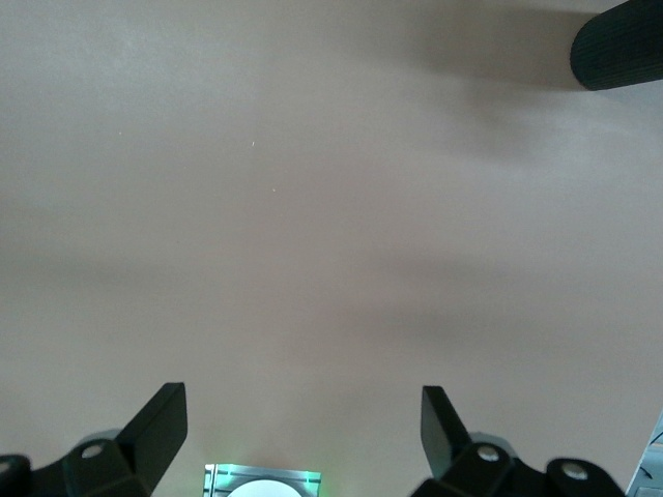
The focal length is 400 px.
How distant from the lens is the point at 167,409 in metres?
0.133

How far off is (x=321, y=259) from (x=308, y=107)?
21.3 centimetres

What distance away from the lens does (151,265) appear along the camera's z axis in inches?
22.66

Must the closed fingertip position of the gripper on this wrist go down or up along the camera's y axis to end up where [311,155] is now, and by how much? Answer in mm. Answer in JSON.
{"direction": "up", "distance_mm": 189}

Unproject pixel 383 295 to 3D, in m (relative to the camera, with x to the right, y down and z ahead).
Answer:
(0.076, 0.069, 0.611)

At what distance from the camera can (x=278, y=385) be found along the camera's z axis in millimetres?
639

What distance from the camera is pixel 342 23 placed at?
1.677ft

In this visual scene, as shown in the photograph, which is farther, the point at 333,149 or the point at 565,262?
the point at 565,262

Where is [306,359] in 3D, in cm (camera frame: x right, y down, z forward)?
(-4.4, 17.3, 63.1)

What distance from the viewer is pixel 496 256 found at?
0.607m

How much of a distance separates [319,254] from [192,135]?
0.783ft

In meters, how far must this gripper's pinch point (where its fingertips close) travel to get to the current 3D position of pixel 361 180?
0.434

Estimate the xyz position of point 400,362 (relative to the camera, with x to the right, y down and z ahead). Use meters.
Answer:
(0.106, 0.181, 0.643)

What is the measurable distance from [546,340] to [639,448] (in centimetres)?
30.5

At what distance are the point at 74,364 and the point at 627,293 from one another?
87.6 cm

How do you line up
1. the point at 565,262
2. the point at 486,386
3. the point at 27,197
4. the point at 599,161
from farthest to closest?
1. the point at 486,386
2. the point at 565,262
3. the point at 599,161
4. the point at 27,197

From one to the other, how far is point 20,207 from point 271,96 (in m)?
0.376

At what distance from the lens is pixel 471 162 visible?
0.568 metres

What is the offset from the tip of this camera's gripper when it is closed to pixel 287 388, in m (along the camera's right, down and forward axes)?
(-0.064, 0.163, 0.478)

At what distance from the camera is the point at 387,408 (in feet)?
2.177

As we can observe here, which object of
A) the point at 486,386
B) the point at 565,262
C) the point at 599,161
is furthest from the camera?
the point at 486,386

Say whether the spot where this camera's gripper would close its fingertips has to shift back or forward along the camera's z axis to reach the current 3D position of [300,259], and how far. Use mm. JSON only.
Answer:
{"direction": "forward", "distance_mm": 424}

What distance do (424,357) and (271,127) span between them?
1.381ft

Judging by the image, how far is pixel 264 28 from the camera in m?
0.507

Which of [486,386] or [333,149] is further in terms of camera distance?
[486,386]

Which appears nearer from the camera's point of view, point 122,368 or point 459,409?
point 122,368

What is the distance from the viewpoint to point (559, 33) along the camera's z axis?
20.94 inches
